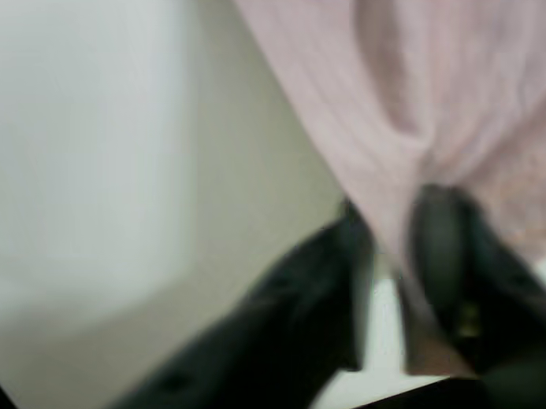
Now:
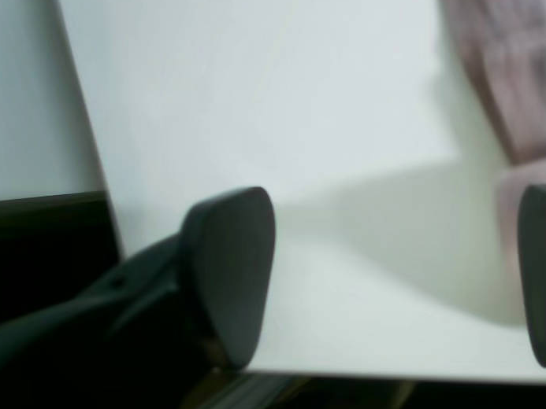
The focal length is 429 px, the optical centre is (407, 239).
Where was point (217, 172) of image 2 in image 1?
[68, 272]
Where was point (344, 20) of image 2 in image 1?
[114, 67]
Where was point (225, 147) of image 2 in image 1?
[63, 243]
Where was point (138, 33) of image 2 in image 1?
out of view
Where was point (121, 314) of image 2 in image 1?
on the gripper
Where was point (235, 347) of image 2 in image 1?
on the gripper
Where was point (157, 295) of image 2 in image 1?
on the gripper
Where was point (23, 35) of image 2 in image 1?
out of view
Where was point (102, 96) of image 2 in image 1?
out of view
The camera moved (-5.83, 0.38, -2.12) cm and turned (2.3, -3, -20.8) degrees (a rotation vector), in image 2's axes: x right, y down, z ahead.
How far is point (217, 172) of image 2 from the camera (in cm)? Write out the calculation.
Match in image 1: (68, 272)
Lens distortion: small
Corrected for the turn = (68, 272) rotated by (-2.3, 3, 20.8) degrees = (110, 173)
Parallax in x = 110 - 217 = -107 px
Pixels from centre = 110 - 407 = -297 px
Depth = (focal length * move right - pixels from centre * move ahead) / parallax = (429 * (-5.83) - (-297) * (-2.12)) / (-107) = (-2501.07 - 629.64) / (-107) = -3130.71 / (-107) = 29.3 cm
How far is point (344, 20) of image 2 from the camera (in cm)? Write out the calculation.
Match in image 1: (114, 67)
Lens distortion: small
Corrected for the turn = (114, 67) rotated by (-2.3, 3, 20.8) degrees = (223, 7)
Parallax in x = 223 - 344 = -121 px
Pixels from centre = 223 - 407 = -184 px
Depth = (focal length * move right - pixels from centre * move ahead) / parallax = (429 * (-5.83) - (-184) * (-2.12)) / (-121) = (-2501.07 - 390.08) / (-121) = -2891.15 / (-121) = 23.9 cm
